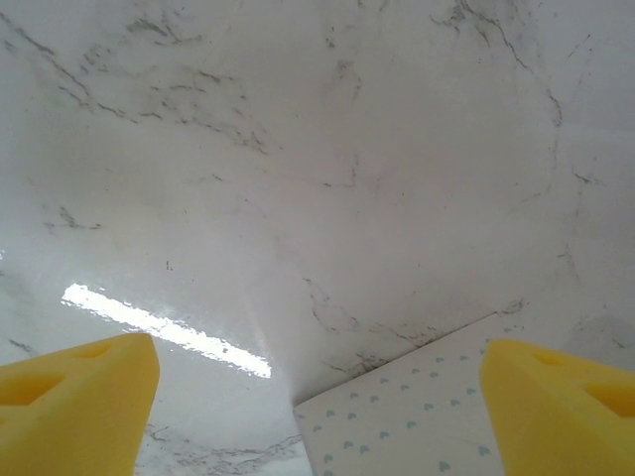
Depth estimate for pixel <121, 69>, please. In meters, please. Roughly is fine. Approximately 0.11 meters
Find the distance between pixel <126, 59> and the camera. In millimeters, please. Approximately 109 millimeters
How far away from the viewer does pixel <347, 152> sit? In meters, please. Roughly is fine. Approximately 0.14 meters
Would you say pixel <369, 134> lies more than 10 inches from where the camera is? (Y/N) N
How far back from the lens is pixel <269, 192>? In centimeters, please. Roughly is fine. Approximately 14 centimeters
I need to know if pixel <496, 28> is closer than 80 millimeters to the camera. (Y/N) N
